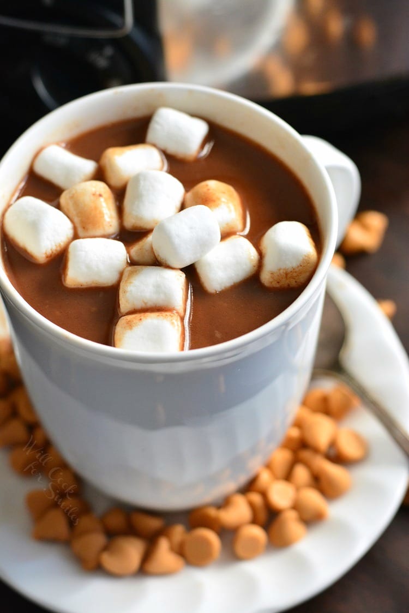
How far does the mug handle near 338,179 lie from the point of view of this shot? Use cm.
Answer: 28.5 centimeters.
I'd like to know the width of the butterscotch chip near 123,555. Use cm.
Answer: 1.1 centimeters.
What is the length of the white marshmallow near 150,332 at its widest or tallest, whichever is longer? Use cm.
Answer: 1.5 centimeters.
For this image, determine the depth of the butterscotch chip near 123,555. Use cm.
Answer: 28.7 centimeters.
